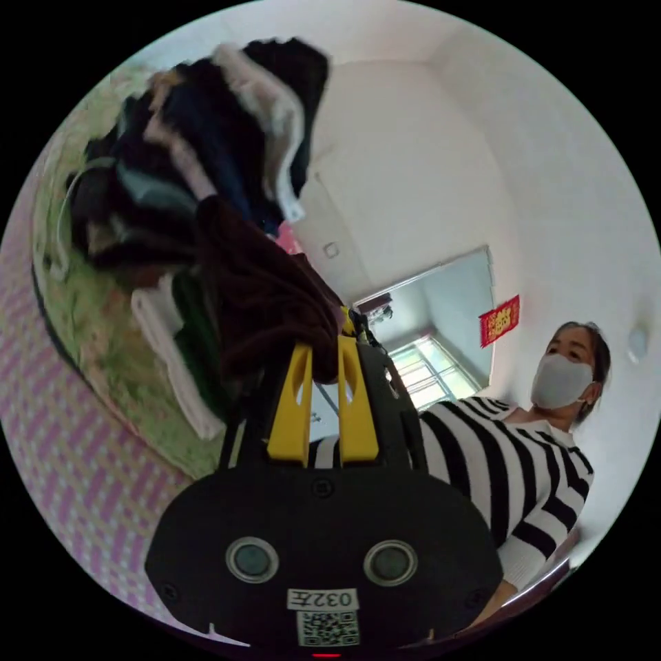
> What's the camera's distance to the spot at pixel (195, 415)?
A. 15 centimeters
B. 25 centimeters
B
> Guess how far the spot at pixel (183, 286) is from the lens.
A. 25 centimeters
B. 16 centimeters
A
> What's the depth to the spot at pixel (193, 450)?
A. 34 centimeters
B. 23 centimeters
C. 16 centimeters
B
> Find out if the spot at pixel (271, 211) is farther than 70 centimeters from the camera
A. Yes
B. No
B
